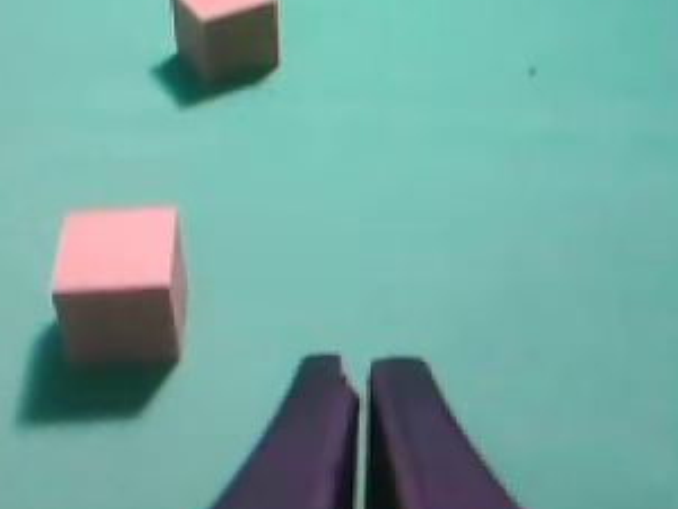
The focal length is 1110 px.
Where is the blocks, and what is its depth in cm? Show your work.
Position in the image: (116, 277)
Opposite edges: (119, 209), (119, 363)
Size in the image = 363 - 209 = 154 px
Real size ~ 4.0 cm
Distance from the camera = focal length * real size / size in the image = 1110 * 4.0 / 154 = 28.8 cm
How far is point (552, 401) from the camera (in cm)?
28.1
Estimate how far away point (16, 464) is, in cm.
27.1
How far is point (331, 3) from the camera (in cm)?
44.2
